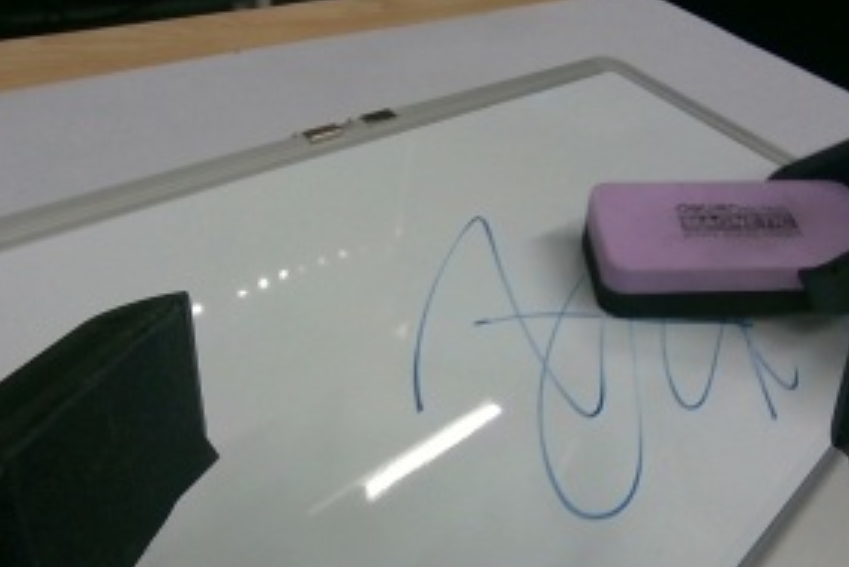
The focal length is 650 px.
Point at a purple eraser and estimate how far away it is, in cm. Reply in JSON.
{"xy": [727, 241], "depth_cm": 24.6}
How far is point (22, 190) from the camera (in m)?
0.261
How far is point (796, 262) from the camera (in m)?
0.239
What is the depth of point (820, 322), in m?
0.276
